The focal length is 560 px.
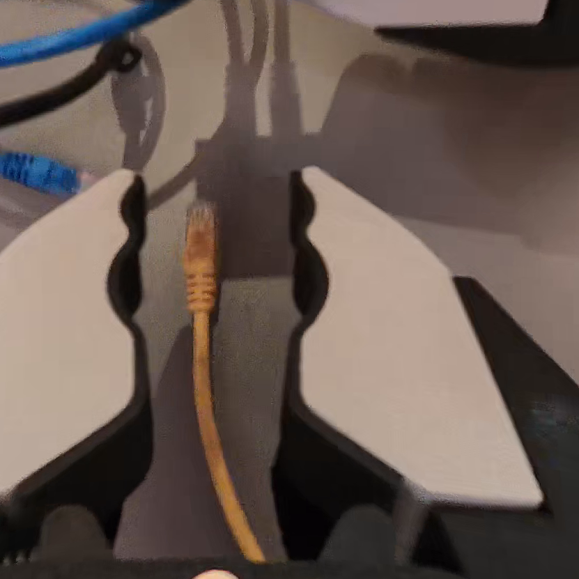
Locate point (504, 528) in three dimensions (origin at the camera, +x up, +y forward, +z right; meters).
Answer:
(-0.024, 0.066, 0.022)

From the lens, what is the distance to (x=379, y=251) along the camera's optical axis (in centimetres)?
10.1

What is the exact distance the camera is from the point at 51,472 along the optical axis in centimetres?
6.4

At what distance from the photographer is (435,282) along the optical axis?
0.314ft

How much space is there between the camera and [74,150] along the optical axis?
0.209 m

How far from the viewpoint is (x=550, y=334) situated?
203 mm

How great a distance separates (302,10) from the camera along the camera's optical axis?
0.736ft

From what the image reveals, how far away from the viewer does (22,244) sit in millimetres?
95

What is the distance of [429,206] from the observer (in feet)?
0.690

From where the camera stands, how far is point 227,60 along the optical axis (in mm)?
219
